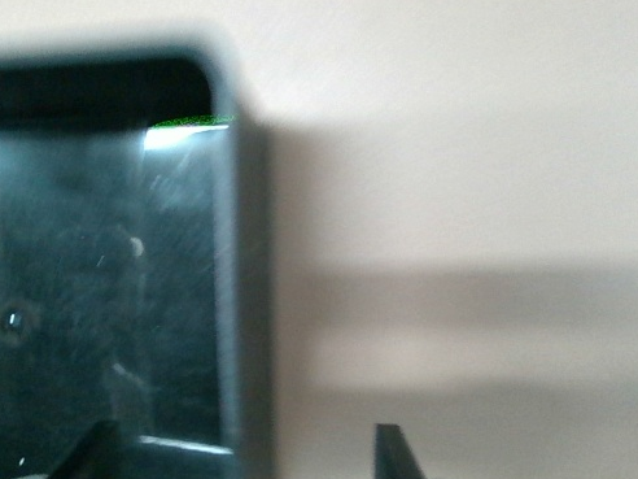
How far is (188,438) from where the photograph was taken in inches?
10.45

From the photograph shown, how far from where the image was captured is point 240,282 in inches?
6.61

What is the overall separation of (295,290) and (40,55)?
15.1 centimetres

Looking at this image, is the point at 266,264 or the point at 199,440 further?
the point at 199,440

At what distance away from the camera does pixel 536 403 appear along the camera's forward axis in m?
0.25

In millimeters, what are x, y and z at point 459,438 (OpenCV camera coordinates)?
(71, 100, 254)

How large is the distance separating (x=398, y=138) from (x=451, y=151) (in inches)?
1.01

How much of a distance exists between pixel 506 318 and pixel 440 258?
4.3 cm

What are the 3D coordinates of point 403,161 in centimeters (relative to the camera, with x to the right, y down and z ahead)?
(4.0, -3.7, 24.5)

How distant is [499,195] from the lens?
242 mm

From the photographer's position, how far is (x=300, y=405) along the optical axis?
0.26 meters

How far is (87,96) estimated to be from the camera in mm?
213

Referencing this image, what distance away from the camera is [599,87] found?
234 millimetres

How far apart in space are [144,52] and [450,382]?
7.93 inches

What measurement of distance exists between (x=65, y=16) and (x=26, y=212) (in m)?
0.11

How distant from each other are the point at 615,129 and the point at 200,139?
0.19m

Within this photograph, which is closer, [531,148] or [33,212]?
[531,148]

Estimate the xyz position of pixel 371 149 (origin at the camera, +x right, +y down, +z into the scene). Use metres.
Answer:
(0.025, -0.043, 0.246)

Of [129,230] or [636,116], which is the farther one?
[129,230]

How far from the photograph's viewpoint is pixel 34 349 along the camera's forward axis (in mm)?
272

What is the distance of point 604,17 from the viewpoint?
0.23 metres
